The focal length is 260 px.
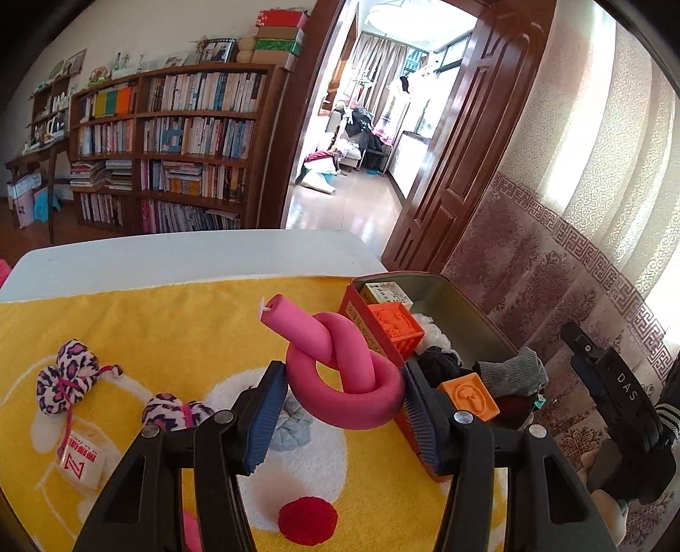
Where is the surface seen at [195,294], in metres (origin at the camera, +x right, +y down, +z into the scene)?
(-0.189, -0.007, 0.295)

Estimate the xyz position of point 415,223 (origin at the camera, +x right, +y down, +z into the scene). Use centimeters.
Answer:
(38.0, -40.6, 133.5)

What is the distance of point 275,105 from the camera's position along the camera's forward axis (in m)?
1.014

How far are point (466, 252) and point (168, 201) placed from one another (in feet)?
5.079

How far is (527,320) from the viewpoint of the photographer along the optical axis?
47.0 cm

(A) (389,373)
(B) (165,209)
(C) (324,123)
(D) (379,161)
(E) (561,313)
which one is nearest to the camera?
(A) (389,373)

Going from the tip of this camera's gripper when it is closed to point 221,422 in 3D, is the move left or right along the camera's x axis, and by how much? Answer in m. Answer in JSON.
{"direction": "left", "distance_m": 0.039}

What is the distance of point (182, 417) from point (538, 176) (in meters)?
0.848

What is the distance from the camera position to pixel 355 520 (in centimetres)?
15.4

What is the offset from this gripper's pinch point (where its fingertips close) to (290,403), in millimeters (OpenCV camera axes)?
(-43, 50, 68)

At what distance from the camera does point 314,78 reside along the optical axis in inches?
38.09

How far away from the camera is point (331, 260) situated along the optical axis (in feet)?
1.446

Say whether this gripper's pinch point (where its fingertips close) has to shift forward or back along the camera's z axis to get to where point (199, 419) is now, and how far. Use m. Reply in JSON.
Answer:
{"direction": "forward", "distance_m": 0.030}

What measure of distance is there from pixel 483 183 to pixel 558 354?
2.304 feet

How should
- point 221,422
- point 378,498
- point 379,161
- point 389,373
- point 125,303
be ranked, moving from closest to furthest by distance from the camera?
1. point 221,422
2. point 389,373
3. point 378,498
4. point 125,303
5. point 379,161

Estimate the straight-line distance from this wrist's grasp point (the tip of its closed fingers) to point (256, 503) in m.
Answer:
0.140

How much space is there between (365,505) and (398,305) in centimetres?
21.3

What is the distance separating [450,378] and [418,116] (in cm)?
443.4

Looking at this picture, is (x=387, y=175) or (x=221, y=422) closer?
(x=221, y=422)

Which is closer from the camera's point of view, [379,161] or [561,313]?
[561,313]

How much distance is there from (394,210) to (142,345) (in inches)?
124.10

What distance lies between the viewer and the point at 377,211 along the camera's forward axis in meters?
2.811

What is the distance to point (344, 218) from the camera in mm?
2398

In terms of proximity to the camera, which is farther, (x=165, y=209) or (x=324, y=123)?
(x=324, y=123)

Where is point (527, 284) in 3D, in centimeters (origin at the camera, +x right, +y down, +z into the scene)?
(39.5, -3.2, 46.6)

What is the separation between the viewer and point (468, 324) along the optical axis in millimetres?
351

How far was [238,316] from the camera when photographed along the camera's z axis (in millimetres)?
290
